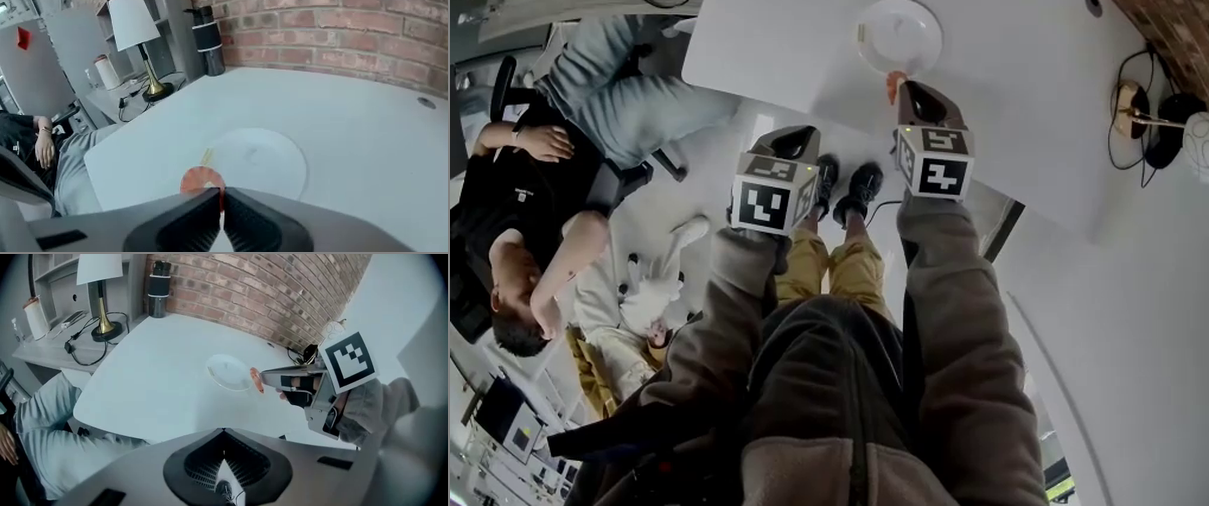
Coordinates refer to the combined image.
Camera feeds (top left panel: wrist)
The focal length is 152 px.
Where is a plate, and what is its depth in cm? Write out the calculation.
Position in the image: (260, 157)
Edges: (208, 149), (306, 169)
Size in pixels = sqrt((306 - 208)^2 + (169 - 149)^2) = 100 px
Real size ≈ 14.4 cm
Depth = focal length * real size / size in pixels = 152 * 14.4 / 100 = 21.9 cm
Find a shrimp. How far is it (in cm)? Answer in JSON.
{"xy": [199, 182], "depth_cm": 11.5}
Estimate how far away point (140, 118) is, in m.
0.40
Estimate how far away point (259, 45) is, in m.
0.51
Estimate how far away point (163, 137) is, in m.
0.31
